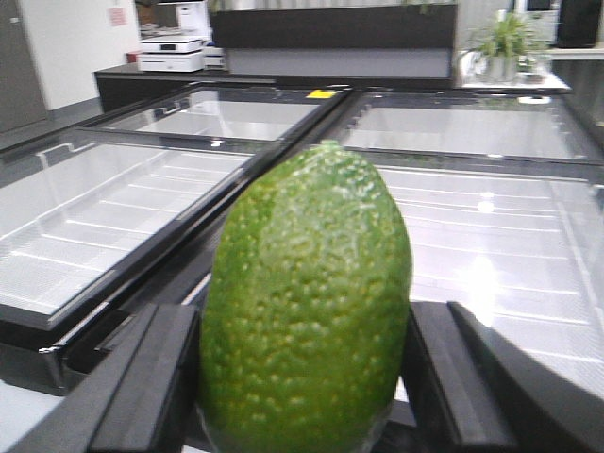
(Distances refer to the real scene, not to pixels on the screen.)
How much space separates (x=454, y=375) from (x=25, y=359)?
659mm

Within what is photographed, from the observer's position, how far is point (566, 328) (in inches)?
23.99

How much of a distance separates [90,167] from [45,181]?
0.13 metres

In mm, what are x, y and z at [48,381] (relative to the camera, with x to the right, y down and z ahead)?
(-327, 222, 609)

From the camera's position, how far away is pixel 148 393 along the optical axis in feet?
0.28

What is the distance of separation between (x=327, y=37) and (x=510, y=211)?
6.333ft

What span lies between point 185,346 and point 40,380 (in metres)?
0.63

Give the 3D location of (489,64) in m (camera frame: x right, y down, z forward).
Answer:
(0.995, -0.774, 2.483)

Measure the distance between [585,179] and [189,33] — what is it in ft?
9.53

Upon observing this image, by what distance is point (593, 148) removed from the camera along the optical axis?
1.23 metres

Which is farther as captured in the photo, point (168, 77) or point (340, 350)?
point (168, 77)

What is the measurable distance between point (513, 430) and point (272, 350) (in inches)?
1.88

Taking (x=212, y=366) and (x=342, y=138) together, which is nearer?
(x=212, y=366)

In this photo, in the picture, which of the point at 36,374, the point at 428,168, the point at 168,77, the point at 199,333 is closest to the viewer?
the point at 199,333

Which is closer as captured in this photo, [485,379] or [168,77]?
[485,379]

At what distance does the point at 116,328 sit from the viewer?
611 millimetres

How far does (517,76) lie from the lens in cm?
247.4

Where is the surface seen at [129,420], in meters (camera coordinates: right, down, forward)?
(-0.029, 0.036, 0.080)

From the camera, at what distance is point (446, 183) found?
1.07 metres

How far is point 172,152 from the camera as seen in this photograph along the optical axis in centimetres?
134.7

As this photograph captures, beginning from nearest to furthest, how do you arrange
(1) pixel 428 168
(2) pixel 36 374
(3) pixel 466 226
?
(2) pixel 36 374 → (3) pixel 466 226 → (1) pixel 428 168

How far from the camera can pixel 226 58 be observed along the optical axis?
2.95 meters

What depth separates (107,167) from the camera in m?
1.26
